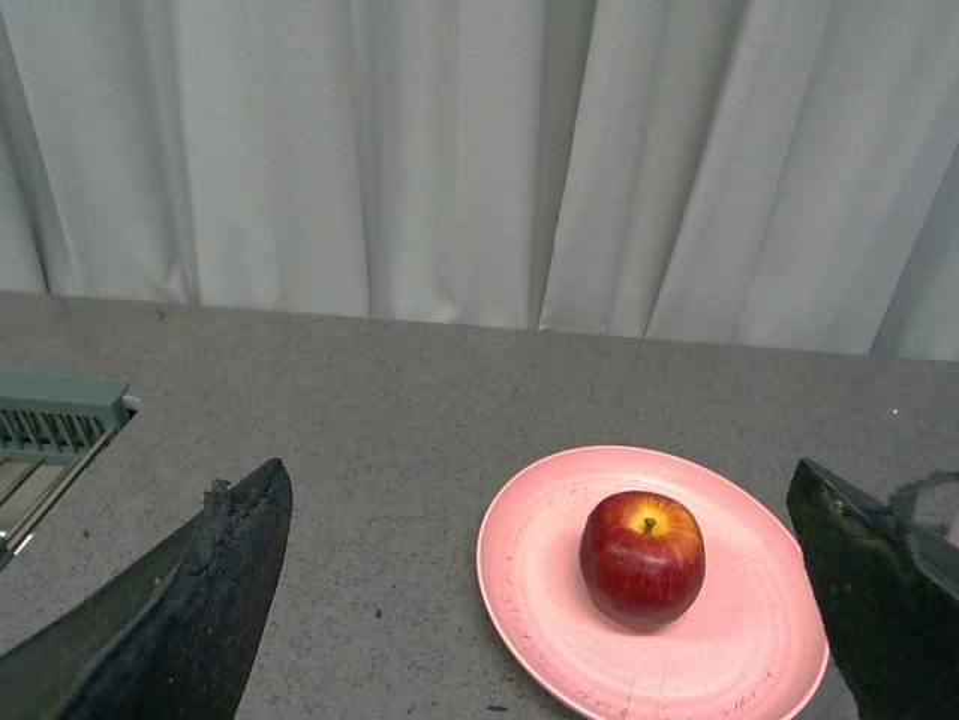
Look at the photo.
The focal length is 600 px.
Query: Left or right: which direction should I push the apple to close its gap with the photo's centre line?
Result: left
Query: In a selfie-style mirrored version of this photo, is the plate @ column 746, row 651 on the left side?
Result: yes
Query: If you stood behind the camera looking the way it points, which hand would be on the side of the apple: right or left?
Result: right
